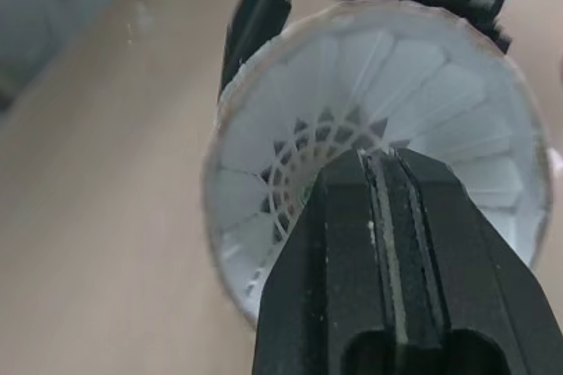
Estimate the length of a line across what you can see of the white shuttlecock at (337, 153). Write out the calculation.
Real size ~ 6.6 cm
Opposite edges: (203, 182), (535, 111)
Apparent size = sqrt((535 - 203)**2 + (182 - 111)**2) = 340 px
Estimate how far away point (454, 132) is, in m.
0.116
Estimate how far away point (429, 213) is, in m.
0.070
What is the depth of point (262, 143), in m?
0.112
